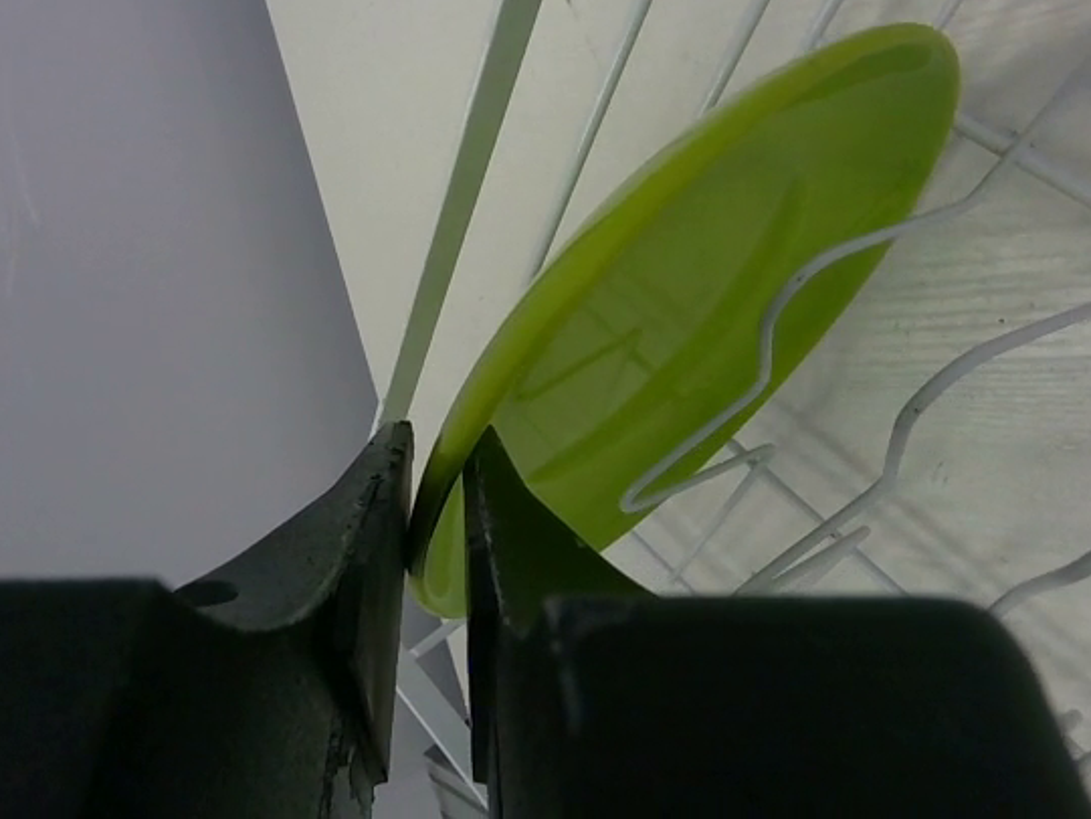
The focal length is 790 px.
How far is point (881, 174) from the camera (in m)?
0.161
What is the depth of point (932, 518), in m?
0.219
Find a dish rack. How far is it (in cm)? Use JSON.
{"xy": [930, 456], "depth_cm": 21.4}
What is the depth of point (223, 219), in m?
0.405
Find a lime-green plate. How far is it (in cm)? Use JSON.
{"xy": [629, 344], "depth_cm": 16.4}
